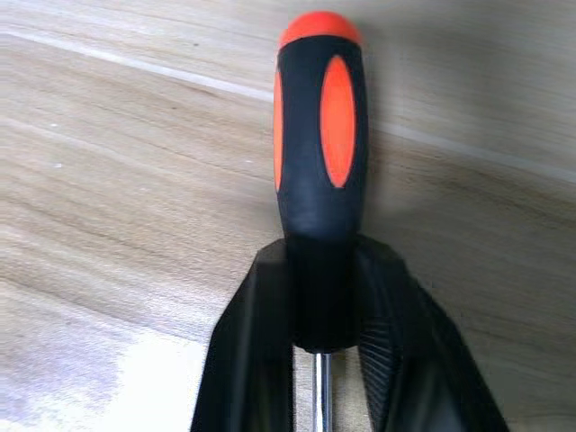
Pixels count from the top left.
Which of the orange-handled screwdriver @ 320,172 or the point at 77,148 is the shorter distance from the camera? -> orange-handled screwdriver @ 320,172
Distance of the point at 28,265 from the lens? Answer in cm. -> 11.6
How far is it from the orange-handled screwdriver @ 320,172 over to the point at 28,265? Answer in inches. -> 4.0
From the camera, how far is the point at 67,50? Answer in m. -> 0.126
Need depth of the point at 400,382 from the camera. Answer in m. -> 0.061
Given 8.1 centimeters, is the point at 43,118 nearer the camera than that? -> no
